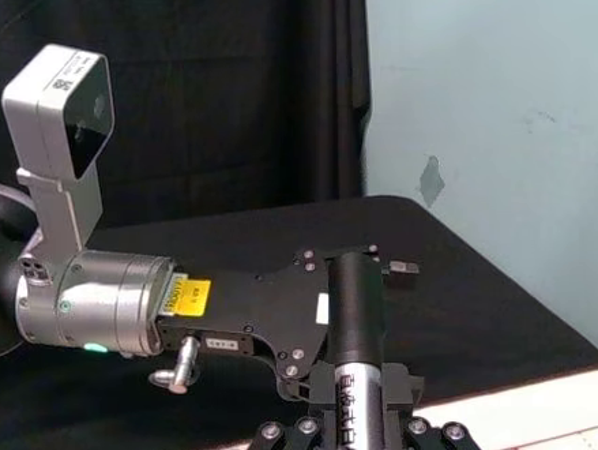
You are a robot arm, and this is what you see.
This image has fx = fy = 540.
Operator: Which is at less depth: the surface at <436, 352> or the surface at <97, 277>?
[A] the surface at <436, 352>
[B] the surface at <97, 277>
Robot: B
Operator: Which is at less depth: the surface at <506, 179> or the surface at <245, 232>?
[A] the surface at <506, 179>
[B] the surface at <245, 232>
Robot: A
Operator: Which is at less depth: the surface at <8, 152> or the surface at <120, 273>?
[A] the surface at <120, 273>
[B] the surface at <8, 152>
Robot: A
